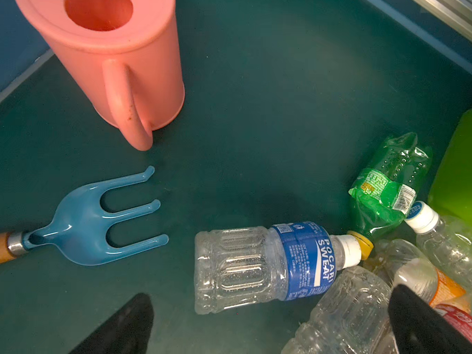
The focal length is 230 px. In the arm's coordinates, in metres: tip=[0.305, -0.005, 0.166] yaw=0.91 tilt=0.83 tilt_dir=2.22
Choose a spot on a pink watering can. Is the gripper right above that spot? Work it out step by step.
Pink watering can: pixel (107, 40)
Where the gripper would land: (230, 279)
Gap right in the picture ≈ -0.093 m
Gap up in the picture ≈ 0.137 m
Picture right, in the arm's axes = (cos(yaw), sin(yaw)) = (cos(0.91), sin(0.91)) = (0.614, 0.790)
Picture up, in the arm's axes = (-sin(yaw), cos(yaw)) = (-0.790, 0.614)
Move = gap right × picture right + gap up × picture up = -0.093 × (0.614, 0.790) + 0.137 × (-0.790, 0.614) = (-0.165, 0.011) m
Target = tip + move = (0.305, -0.005) + (-0.165, 0.011) = (0.140, 0.006) m
Distance to move = √((-0.165)² + 0.011²) = 0.165 m
Lined up (within 0.02 m)? 0.165 ≥ 0.02, so no
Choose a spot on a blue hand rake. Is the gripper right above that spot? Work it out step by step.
Blue hand rake: pixel (92, 222)
Where the gripper would land: (230, 279)
Gap right in the picture ≈ -0.121 m
Gap up in the picture ≈ 0.044 m
Picture right, in the arm's axes = (cos(yaw), sin(yaw)) = (cos(0.91), sin(0.91)) = (0.614, 0.790)
Picture up, in the arm's axes = (-sin(yaw), cos(yaw)) = (-0.790, 0.614)
Move = gap right × picture right + gap up × picture up = -0.121 × (0.614, 0.790) + 0.044 × (-0.790, 0.614) = (-0.109, -0.069) m
Target = tip + move = (0.305, -0.005) + (-0.109, -0.069) = (0.196, -0.074) m
Distance to move = √((-0.109)² + (-0.069)²) = 0.129 m
Lined up (within 0.02 m)? 0.129 ≥ 0.02, so no
